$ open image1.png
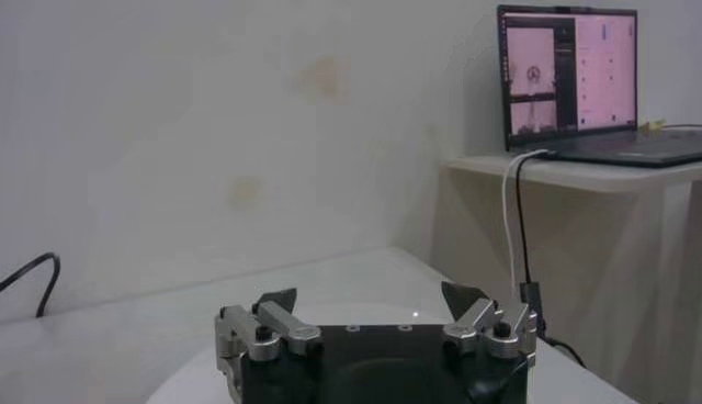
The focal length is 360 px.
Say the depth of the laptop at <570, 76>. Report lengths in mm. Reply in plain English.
684 millimetres, roughly.
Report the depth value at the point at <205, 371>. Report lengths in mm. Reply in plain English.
Around 349 millimetres.
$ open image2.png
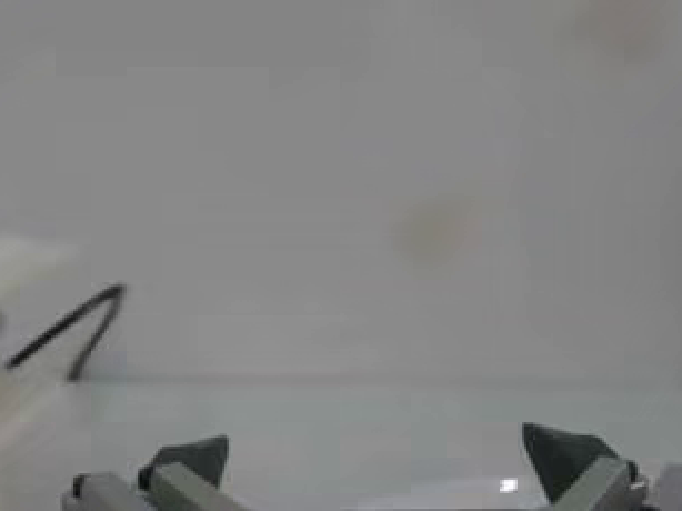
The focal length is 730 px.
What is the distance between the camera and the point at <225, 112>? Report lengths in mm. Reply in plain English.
I'd estimate 631 millimetres.
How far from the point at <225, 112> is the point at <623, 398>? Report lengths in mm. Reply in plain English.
Just about 436 millimetres.
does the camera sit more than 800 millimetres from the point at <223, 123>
no
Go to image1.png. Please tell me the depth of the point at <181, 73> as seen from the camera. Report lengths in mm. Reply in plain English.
I'd estimate 546 millimetres.
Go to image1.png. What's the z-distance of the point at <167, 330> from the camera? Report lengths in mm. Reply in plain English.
The depth is 470 millimetres.
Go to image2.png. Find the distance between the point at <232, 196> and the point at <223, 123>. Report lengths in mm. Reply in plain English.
Roughly 63 millimetres in a straight line.
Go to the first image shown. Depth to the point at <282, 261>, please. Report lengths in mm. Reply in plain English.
It's 656 millimetres away.
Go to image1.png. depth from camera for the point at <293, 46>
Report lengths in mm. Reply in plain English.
That's 592 millimetres.
